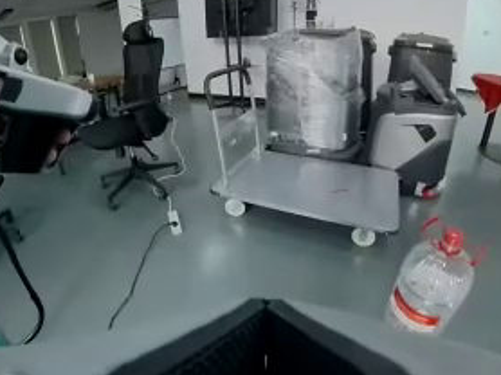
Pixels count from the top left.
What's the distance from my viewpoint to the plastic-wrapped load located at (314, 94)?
It's roughly 186.3 centimetres from the lens.
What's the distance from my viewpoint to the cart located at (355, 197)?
It's roughly 152.3 centimetres from the lens.
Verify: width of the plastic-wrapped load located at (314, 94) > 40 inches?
No
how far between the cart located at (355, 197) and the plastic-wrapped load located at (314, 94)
Best guess: 78.4 centimetres.
